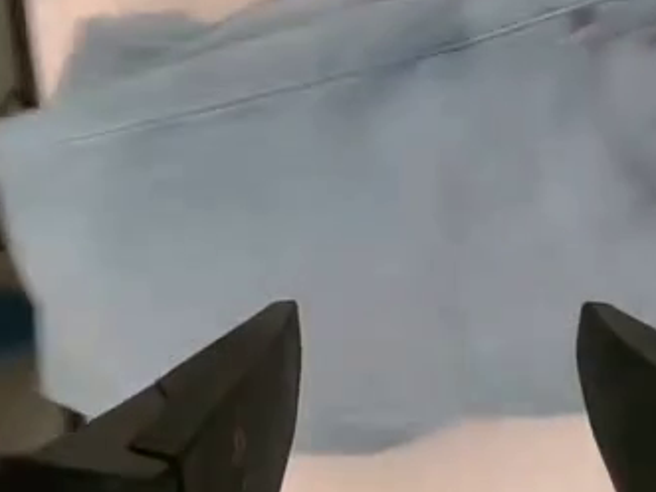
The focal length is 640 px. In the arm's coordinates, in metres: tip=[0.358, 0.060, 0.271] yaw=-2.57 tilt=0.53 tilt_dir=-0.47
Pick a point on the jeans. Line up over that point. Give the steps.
Jeans: pixel (474, 163)
Where the gripper would land: (532, 300)
Gap right in the picture ≈ -0.028 m
Gap up in the picture ≈ 0.073 m
Picture right, in the arm's axes = (cos(yaw), sin(yaw)) = (cos(-2.57), sin(-2.57)) = (-0.841, -0.541)
Picture up, in the arm's axes = (-sin(yaw), cos(yaw)) = (0.541, -0.841)
Move = gap right × picture right + gap up × picture up = -0.028 × (-0.841, -0.541) + 0.073 × (0.541, -0.841) = (0.063, -0.046) m
Goal = tip + move = (0.358, 0.060) + (0.063, -0.046) = (0.421, 0.014) m
Length of the move = √(0.063² + (-0.046)²) = 0.078 m
Lined up to begin with (within 0.02 m)? 0.078 ≥ 0.02, so no
